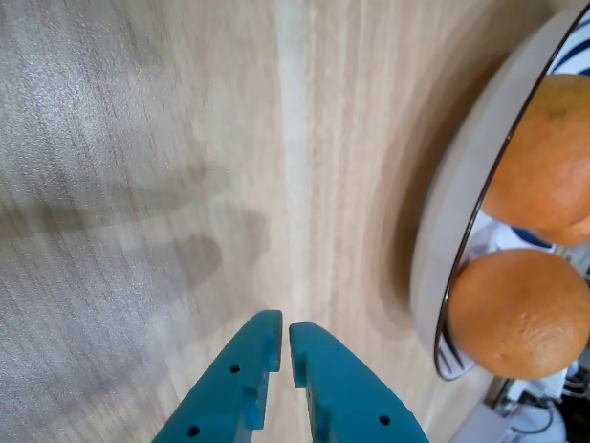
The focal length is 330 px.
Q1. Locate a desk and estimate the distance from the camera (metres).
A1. x=159, y=182, 0.099 m

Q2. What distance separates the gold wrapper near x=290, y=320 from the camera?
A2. I don't see any gold wrapper in this image.

